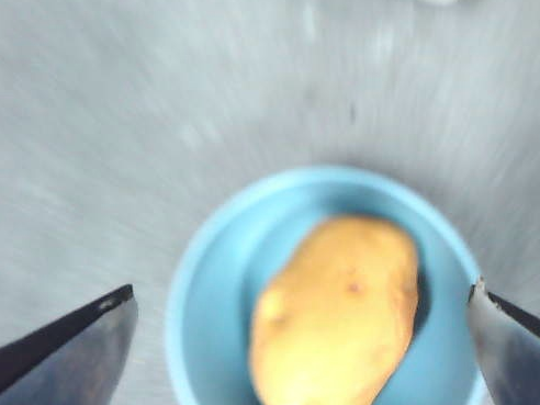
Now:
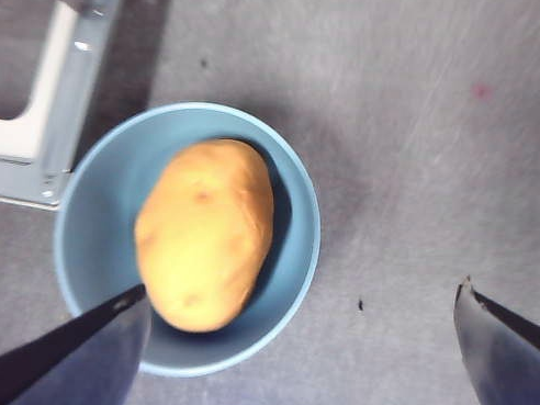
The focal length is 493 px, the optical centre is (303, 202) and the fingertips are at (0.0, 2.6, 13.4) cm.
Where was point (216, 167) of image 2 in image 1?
[375, 258]
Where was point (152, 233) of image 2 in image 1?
[285, 315]
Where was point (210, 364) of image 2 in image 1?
out of view
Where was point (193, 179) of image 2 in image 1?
[346, 265]
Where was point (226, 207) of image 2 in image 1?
[379, 311]
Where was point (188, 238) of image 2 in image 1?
[328, 335]
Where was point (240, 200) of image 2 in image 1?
[395, 305]
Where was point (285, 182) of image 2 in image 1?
[434, 283]
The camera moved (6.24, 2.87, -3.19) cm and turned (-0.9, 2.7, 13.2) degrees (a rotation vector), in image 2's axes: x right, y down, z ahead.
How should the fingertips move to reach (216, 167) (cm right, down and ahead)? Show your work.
In image 1: (375, 258)
Lens distortion: small
With the camera's turn undone = (375, 258) rotated by (0.9, -2.7, -13.2) degrees = (361, 235)
Parallax in x = 361 - 216 = 145 px
Pixels from centre = 361 - 303 = 58 px
Depth = (focal length * move right - pixels from centre * move ahead) / parallax = (493 * 6.24 - 58 * (-3.19)) / 145 = (3076.32 - (-185.02)) / 145 = 3261.34 / 145 = 22.5 cm
Right of the camera = (x - centre x) * depth / focal length = (216 - 303) * 22.5 / 493 = -4.0 cm
Down from the camera = (y - centre y) * depth / focal length = (167 - 202) * 22.5 / 493 = -1.6 cm
Offset = (right, down, depth) - fingertips = (-4.0, -1.6, 22.5) - (0.0, 2.6, 13.4) = (-4.0, -4.2, 9.1) cm
Between the fingers? no
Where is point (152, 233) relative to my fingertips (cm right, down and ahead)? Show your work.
In image 1: (285, 315)
Lens distortion: small
With the camera's turn undone = (285, 315) rotated by (0.9, -2.7, -13.2) degrees = (287, 311)
Parallax in x = 287 - 152 = 135 px
Pixels from centre = 287 - 303 = -16 px
Depth = (focal length * move right - pixels from centre * move ahead) / parallax = (493 * 6.24 - (-16) * (-3.19)) / 135 = (3076.32 - 51.04) / 135 = 3025.28 / 135 = 22.4 cm
Right of the camera = (x - centre x) * depth / focal length = (152 - 303) * 22.4 / 493 = -6.9 cm
Down from the camera = (y - centre y) * depth / focal length = (233 - 202) * 22.4 / 493 = 1.4 cm
Offset = (right, down, depth) - fingertips = (-6.9, 1.4, 22.4) - (0.0, 2.6, 13.4) = (-6.9, -1.2, 9.0) cm
Between the fingers? no
